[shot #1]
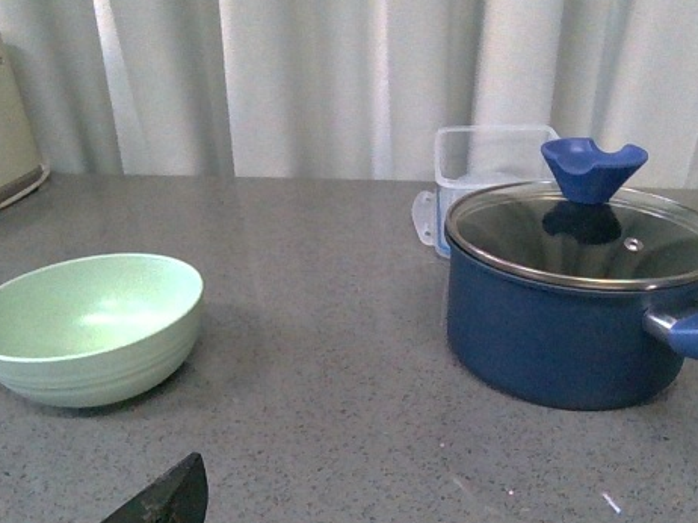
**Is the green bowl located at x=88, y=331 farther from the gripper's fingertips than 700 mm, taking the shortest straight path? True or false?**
false

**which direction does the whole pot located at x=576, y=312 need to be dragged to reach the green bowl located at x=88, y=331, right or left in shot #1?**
left

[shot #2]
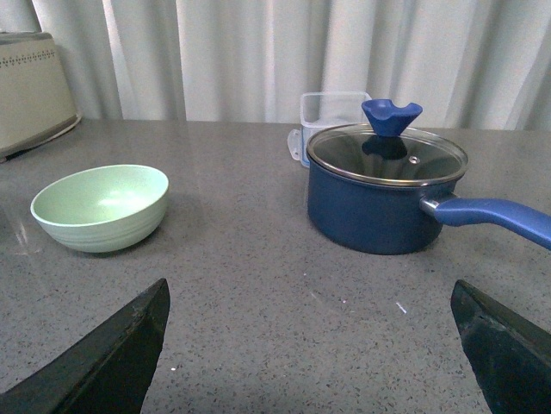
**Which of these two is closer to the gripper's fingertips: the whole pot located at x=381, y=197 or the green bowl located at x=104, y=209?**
the whole pot

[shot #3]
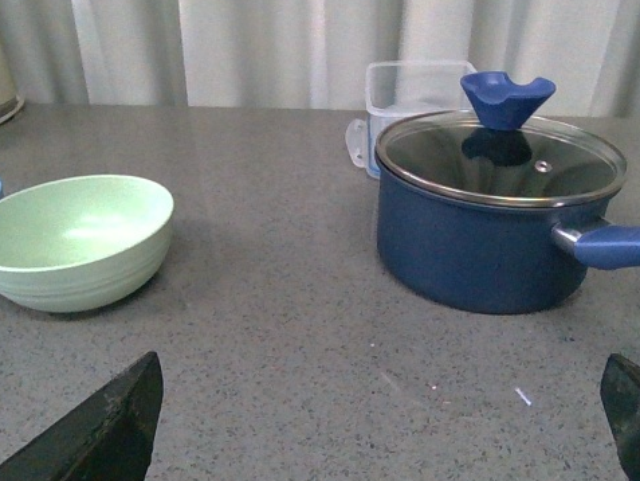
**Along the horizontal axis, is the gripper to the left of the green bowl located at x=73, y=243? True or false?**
false

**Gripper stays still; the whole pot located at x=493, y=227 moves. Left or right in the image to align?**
left

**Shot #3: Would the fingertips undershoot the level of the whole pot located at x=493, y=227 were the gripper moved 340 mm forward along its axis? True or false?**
false

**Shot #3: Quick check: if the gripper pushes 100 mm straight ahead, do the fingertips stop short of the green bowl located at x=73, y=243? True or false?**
true

